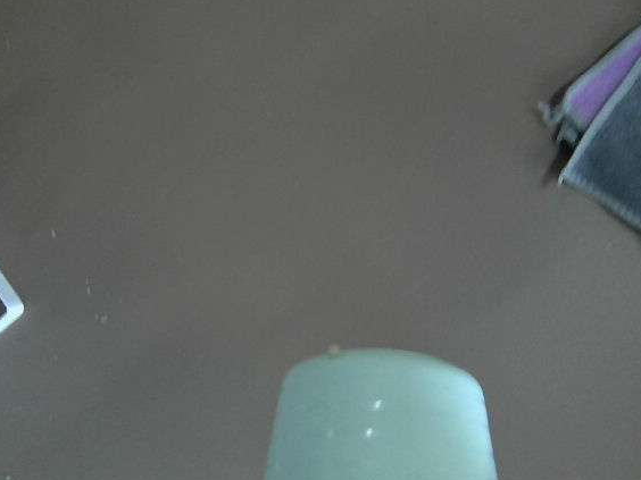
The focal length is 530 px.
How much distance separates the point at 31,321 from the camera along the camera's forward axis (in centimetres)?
37.6

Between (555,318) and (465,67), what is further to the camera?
(465,67)

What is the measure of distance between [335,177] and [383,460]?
25.0 centimetres

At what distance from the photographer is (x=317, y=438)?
0.408 ft

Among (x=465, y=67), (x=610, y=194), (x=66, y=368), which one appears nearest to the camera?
(x=610, y=194)

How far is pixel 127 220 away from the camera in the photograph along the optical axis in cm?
37.1

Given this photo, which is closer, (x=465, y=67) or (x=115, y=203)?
(x=465, y=67)

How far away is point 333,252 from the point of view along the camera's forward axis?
0.345 metres

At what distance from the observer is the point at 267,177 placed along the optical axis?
1.171 feet

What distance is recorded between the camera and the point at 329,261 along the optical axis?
345 mm

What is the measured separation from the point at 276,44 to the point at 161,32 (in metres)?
0.087

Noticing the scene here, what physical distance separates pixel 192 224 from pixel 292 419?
0.248 meters

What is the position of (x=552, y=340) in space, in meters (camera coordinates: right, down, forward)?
(0.142, 0.062, 0.320)

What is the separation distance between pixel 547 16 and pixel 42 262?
0.383 metres

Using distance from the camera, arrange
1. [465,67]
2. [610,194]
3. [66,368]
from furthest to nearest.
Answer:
[66,368] → [465,67] → [610,194]

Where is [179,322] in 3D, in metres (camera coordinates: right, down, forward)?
(-0.096, 0.056, 0.357)

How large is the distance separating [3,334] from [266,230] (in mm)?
207

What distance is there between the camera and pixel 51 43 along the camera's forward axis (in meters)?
0.395

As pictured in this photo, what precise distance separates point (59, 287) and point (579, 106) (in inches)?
14.51

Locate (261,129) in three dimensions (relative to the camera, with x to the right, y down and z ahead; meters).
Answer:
(-0.040, -0.075, 0.361)

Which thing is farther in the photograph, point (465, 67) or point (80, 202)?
point (80, 202)

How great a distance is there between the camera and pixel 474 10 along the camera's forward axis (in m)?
0.347

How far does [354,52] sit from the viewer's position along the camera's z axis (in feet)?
1.169
